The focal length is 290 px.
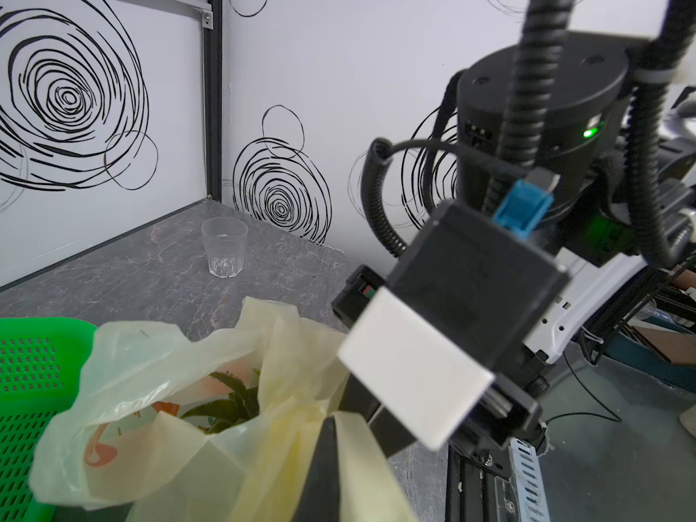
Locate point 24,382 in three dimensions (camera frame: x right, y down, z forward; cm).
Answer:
(-36.8, 12.9, 31.8)

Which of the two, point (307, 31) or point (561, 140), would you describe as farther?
point (307, 31)

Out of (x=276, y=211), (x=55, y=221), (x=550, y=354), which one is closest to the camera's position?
(x=550, y=354)

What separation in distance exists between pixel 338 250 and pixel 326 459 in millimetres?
748

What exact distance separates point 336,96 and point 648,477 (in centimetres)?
84.4

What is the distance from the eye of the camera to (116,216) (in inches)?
24.07

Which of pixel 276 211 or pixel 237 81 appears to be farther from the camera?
pixel 276 211

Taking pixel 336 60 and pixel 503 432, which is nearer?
pixel 503 432

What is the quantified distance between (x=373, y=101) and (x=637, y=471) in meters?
0.764

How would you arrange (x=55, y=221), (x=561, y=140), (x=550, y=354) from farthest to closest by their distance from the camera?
1. (x=55, y=221)
2. (x=550, y=354)
3. (x=561, y=140)

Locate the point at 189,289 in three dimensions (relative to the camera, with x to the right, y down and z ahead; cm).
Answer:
(-29.5, 5.0, 53.1)

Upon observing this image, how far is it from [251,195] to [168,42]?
14.22 inches

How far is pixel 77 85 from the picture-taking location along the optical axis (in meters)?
0.482

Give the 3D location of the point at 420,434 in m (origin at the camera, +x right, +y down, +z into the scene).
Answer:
(0.015, 0.035, 0.062)

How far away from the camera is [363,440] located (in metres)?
0.079

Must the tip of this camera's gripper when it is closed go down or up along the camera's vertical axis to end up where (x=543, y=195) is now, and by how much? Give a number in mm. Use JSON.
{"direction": "up", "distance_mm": 67}

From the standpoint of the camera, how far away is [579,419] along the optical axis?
52.1 cm

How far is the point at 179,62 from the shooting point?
639mm

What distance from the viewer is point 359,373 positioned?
0.069 m

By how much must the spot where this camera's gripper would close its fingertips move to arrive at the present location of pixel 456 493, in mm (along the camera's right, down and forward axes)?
(142, 230, 283)

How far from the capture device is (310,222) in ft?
2.666

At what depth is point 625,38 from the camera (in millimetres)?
128

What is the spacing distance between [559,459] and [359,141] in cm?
65.4

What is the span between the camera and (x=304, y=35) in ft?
2.049

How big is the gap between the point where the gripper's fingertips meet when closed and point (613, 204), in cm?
18.8

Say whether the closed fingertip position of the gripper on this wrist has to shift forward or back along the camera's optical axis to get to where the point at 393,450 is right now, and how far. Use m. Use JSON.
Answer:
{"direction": "forward", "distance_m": 0.033}

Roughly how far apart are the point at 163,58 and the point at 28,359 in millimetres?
579
